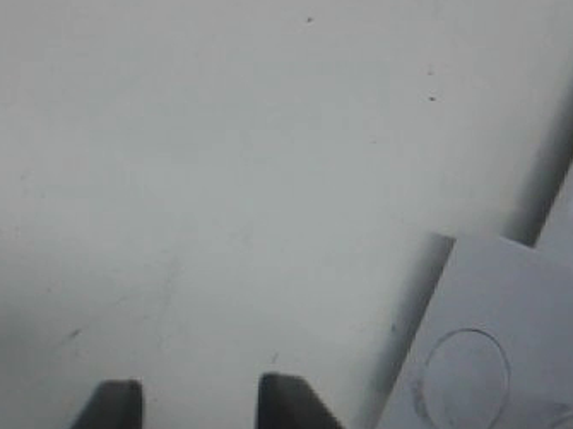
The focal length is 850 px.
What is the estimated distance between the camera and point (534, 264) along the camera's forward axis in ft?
0.901

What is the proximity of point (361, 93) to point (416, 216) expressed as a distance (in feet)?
0.173

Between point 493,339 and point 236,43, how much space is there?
4.84 inches

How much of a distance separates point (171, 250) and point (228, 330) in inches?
1.47

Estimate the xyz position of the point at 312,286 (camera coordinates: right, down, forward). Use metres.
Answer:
(0.009, 0.025, 0.302)

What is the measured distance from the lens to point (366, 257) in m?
0.310

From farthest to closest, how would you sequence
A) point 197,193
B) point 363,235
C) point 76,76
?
point 363,235, point 197,193, point 76,76

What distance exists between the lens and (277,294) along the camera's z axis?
0.296m

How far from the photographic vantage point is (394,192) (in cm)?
30.9

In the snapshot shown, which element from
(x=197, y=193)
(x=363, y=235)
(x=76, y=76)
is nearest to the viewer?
(x=76, y=76)

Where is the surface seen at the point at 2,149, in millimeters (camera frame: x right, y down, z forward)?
(-81, -19, 238)

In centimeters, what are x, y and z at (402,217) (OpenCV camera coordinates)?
(4.1, 0.1, 31.3)

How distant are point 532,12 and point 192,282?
156 millimetres

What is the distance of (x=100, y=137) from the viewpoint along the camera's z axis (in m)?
0.251

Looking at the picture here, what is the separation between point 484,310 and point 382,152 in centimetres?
6.3

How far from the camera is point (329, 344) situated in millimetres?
312

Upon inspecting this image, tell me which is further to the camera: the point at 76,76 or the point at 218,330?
the point at 218,330

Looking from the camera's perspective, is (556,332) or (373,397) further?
(373,397)

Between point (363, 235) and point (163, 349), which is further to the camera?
point (363, 235)

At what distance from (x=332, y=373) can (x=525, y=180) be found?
0.340 ft

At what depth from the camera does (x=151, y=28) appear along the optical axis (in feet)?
0.823

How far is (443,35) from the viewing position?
301 mm

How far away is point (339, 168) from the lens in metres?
0.295
